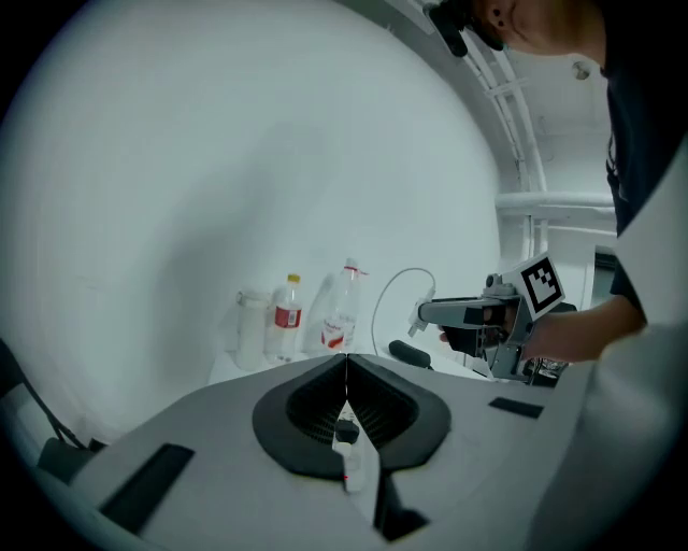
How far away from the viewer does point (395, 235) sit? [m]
0.569
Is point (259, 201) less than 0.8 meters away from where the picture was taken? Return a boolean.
True
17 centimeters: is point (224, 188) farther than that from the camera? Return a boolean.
True
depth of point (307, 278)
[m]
0.441
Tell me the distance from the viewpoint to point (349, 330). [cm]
41.2
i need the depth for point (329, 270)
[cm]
46.9
